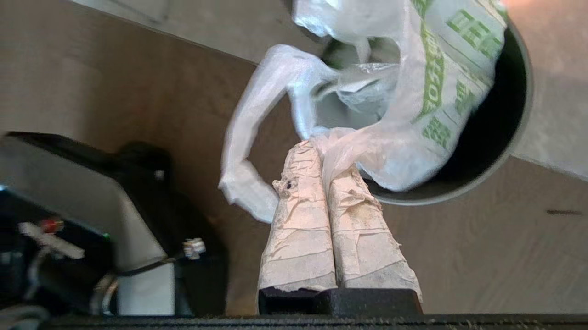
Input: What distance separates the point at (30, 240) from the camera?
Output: Roughly 563 millimeters.
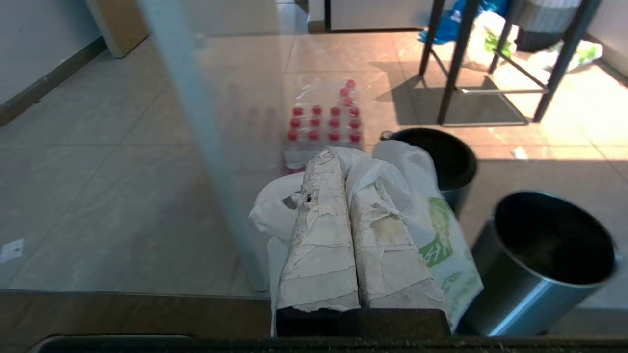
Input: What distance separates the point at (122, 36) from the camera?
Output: Roughly 1891 millimeters.
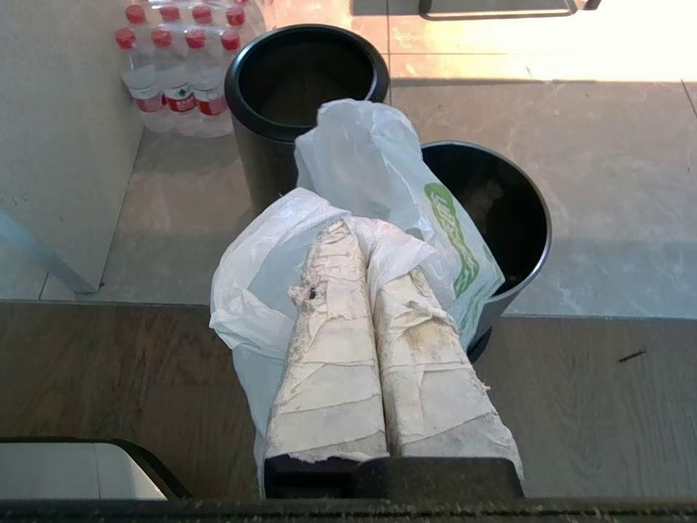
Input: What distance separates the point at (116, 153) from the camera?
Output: Roughly 842 millimeters.
